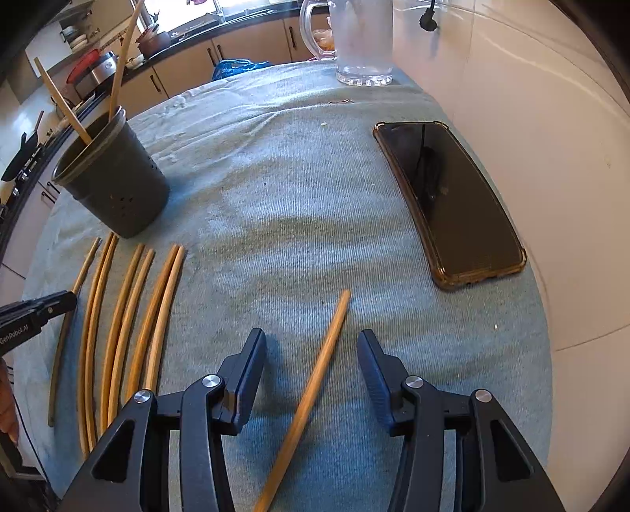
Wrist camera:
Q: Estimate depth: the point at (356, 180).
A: About 17.2 centimetres
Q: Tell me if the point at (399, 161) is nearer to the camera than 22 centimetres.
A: Yes
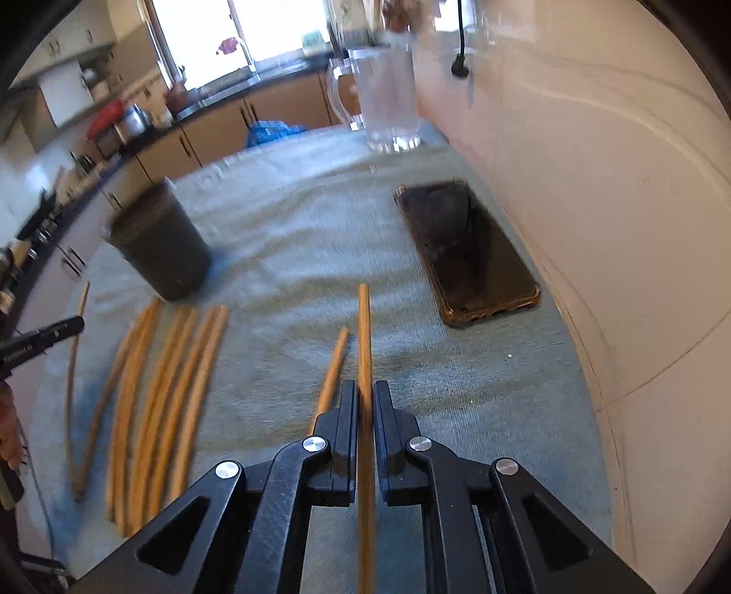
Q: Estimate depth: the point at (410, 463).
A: About 7.5 centimetres
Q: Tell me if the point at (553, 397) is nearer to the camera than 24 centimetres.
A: Yes
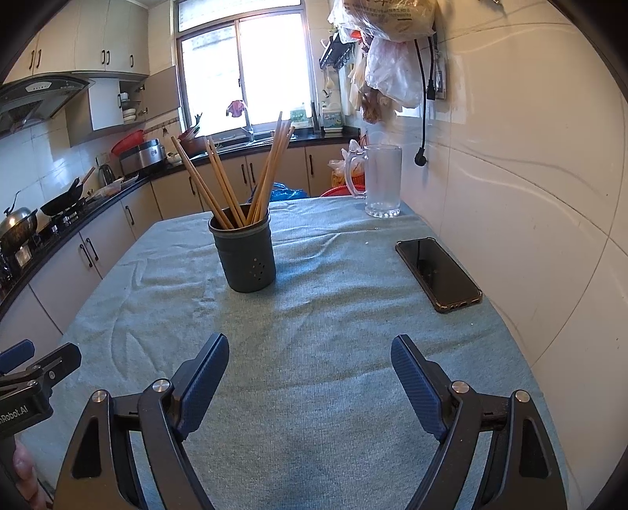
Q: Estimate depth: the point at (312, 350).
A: About 24.6 centimetres
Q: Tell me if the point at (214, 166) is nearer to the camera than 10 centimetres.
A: No
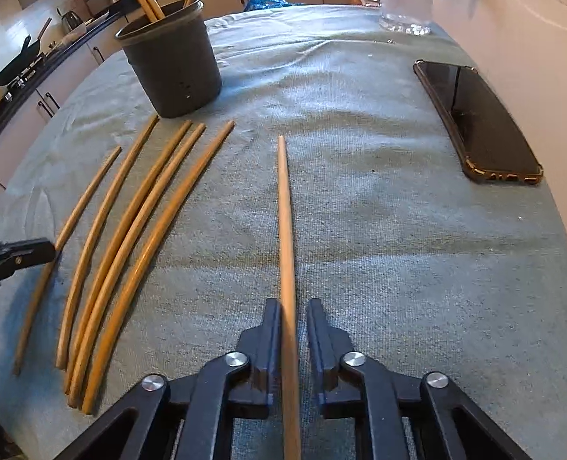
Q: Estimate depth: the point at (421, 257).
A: About 13.2 centimetres
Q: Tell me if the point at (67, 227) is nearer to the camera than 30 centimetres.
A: Yes
